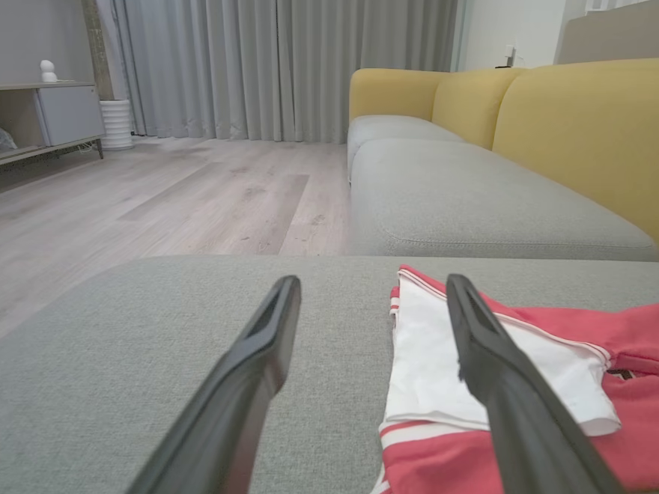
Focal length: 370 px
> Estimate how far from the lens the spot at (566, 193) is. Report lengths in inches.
~32.1 inches
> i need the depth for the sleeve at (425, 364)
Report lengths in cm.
~23.4 centimeters
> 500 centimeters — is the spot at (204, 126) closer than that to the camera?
yes
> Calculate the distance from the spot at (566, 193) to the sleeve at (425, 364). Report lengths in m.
~0.796 meters
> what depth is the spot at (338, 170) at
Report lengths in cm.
~251.8 centimeters
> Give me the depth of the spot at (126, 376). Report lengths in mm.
~265 millimeters
